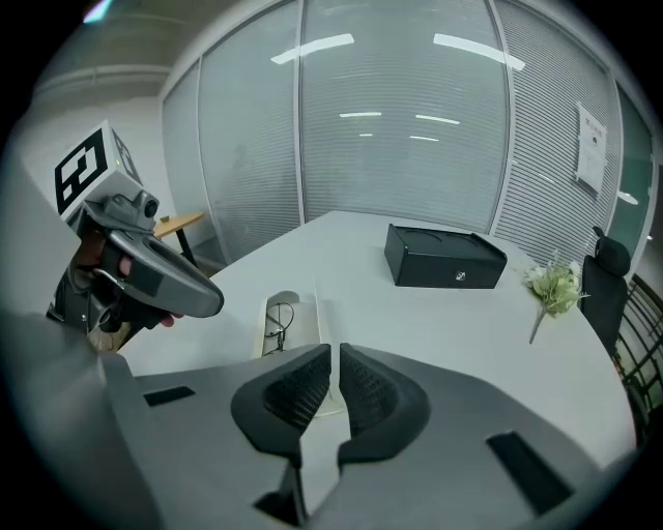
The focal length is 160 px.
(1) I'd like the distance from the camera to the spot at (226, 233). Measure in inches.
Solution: around 54.8 in
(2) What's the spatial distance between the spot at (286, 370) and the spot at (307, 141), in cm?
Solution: around 108.4 cm
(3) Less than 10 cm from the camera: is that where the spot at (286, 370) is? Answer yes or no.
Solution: yes
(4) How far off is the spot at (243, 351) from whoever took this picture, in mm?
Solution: around 176 mm
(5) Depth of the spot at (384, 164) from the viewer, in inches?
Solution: around 28.1 in
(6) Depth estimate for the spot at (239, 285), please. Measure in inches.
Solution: around 11.7 in
